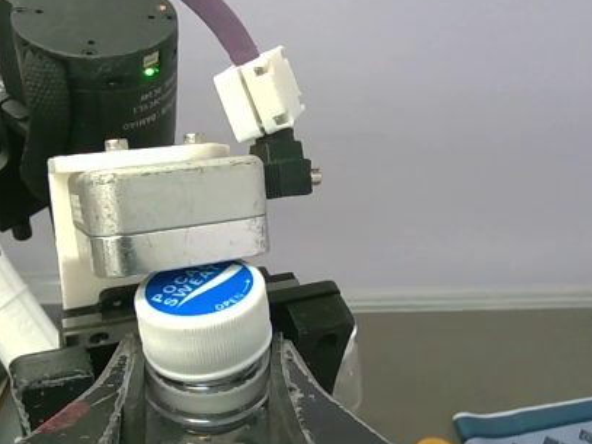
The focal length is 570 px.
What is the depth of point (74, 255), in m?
0.161
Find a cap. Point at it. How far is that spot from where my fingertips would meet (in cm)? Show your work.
Where the fingertips would meet: at (215, 353), depth ≈ 14.9 cm
Cap: at (202, 315), depth ≈ 11.9 cm
Ahead = object depth − fingertip depth = 11.9 − 14.9 = -3.0 cm
Right of the fingertips ≈ -0.2 cm
Down from the fingertips ≈ -1.2 cm
Total distance = √(ahead² + right² + down²) = √((-3.0)² + (-0.2)² + (-1.2)²) = 3.2 cm
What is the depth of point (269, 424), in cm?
12.8
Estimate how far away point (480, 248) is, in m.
0.797
